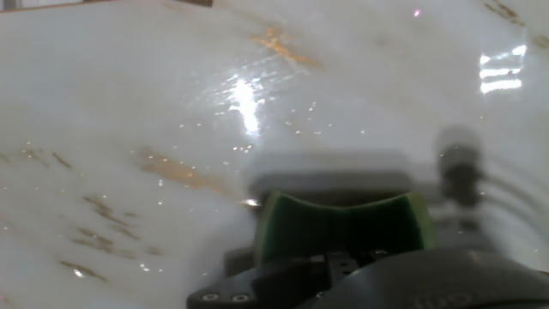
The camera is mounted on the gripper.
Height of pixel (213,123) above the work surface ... 0.0cm
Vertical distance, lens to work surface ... 22.7cm
